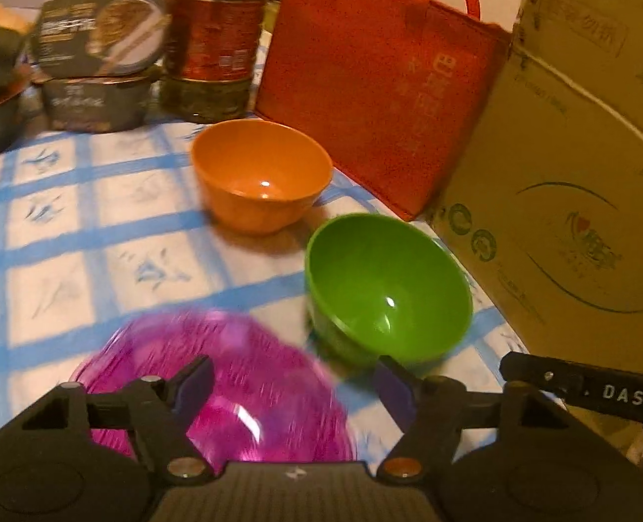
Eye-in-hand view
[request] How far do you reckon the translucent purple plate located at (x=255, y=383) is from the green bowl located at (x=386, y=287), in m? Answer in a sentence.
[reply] They're about 0.165 m apart.
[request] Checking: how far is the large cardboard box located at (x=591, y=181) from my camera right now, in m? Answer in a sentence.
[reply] Its depth is about 0.285 m.
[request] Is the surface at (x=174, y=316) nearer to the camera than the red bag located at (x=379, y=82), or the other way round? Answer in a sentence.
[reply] Pretty sure it's the surface at (x=174, y=316).
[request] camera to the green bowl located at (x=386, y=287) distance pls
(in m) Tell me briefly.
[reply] Close to 0.358 m.
